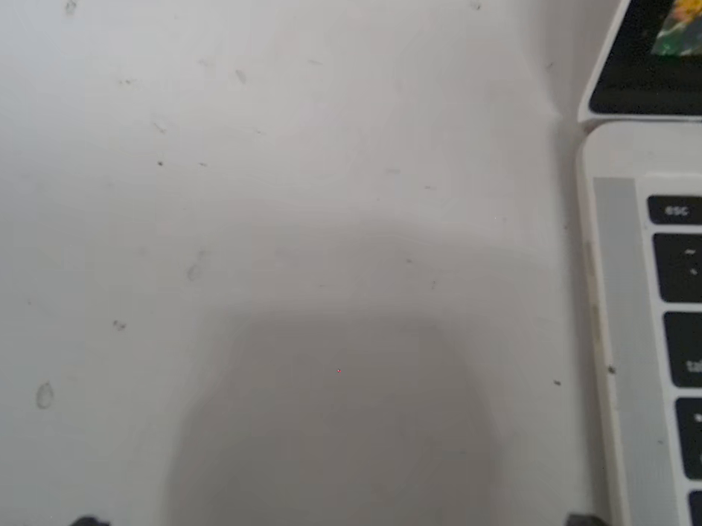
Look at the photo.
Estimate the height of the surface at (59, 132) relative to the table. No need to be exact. 0cm
